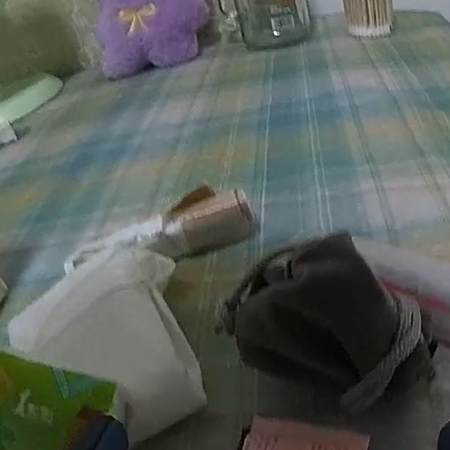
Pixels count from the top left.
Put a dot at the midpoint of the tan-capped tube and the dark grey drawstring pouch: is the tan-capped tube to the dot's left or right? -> left
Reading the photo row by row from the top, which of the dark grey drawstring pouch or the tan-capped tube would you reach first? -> the tan-capped tube
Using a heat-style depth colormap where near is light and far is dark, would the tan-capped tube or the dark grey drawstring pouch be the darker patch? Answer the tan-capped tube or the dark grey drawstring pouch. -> the tan-capped tube
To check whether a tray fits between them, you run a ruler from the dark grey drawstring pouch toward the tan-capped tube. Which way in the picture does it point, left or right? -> left
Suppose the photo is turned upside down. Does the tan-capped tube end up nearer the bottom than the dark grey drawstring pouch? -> yes
